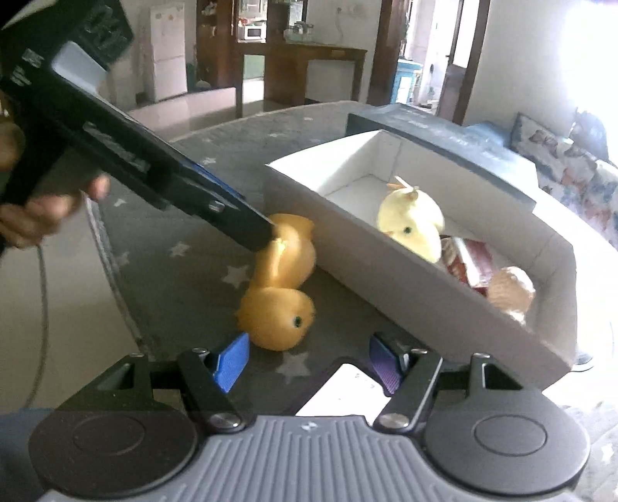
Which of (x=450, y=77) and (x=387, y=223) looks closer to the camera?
(x=387, y=223)

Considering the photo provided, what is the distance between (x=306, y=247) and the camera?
19.5 cm

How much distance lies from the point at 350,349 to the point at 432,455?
0.151 metres

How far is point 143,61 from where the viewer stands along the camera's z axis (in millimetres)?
2646

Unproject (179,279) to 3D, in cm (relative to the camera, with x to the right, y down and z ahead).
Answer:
(-10.7, 1.3, 22.3)

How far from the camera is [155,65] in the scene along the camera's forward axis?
258.9cm

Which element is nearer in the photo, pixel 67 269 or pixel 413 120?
pixel 67 269

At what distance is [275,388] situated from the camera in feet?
0.546

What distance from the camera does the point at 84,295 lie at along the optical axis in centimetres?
20.1

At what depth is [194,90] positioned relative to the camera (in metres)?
3.298

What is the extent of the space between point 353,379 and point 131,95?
438.4cm

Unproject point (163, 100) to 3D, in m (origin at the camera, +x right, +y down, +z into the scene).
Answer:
(-1.928, -2.191, 3.022)

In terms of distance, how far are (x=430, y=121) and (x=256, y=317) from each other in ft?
1.362

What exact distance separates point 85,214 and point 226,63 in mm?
3894

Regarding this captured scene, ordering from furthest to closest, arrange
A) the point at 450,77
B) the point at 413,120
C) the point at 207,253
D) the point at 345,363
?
1. the point at 450,77
2. the point at 413,120
3. the point at 207,253
4. the point at 345,363

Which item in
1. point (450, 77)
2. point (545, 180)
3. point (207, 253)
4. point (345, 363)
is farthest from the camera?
point (450, 77)

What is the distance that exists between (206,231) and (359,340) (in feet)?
0.575

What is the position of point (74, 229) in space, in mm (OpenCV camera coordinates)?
(-279, -42, 258)

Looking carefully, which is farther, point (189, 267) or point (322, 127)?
point (322, 127)

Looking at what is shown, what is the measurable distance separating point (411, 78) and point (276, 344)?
344.9 centimetres

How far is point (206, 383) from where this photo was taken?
0.069 meters

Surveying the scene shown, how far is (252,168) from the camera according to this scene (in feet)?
1.186

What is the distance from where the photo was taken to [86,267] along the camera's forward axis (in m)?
0.223
